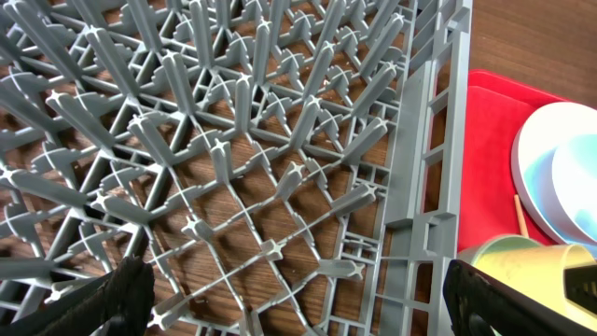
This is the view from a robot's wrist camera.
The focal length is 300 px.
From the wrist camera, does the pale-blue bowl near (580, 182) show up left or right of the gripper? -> right
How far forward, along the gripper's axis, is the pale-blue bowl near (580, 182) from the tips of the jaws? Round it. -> 24 centimetres
